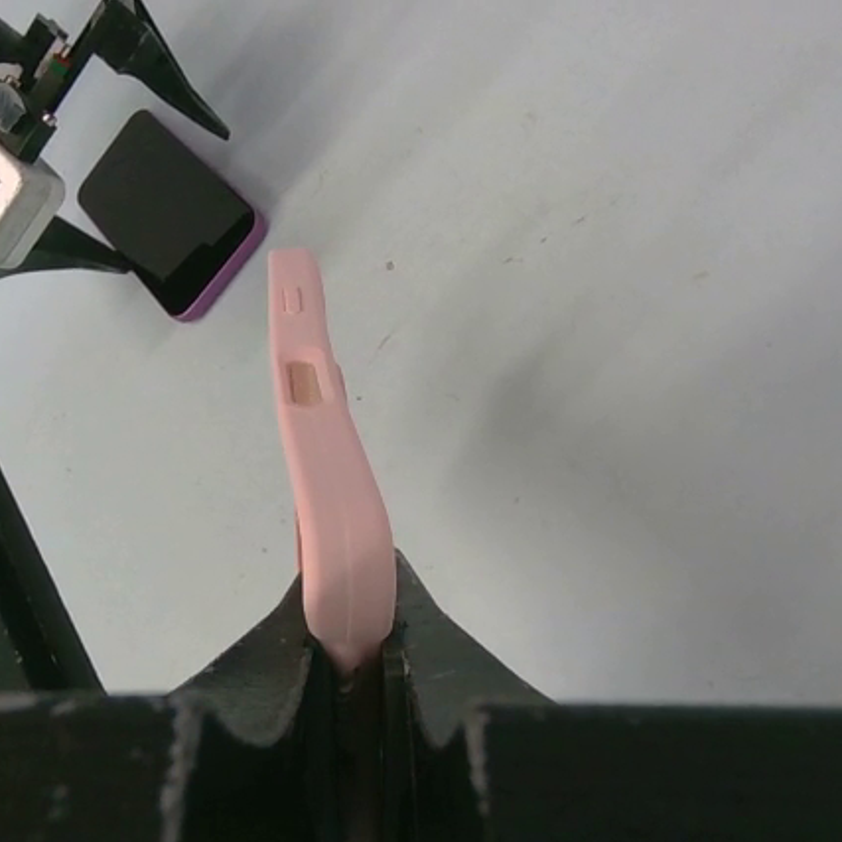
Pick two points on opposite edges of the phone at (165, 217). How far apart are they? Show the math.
Real size ~ 6.8 cm
Opposite edges: (129, 257), (210, 169)
Size in the image = sqrt((210 - 129)**2 + (257 - 169)**2) = 120 px
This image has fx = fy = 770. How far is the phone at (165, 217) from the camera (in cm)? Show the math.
Depth = focal length * real size / size in the image = 770 * 6.8 / 120 = 43.6 cm
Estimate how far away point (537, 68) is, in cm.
33.4
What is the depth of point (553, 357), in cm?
30.3
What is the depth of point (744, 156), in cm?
28.1
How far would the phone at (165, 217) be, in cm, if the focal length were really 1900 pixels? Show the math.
Depth = focal length * real size / size in the image = 1900 * 6.8 / 120 = 107.7 cm
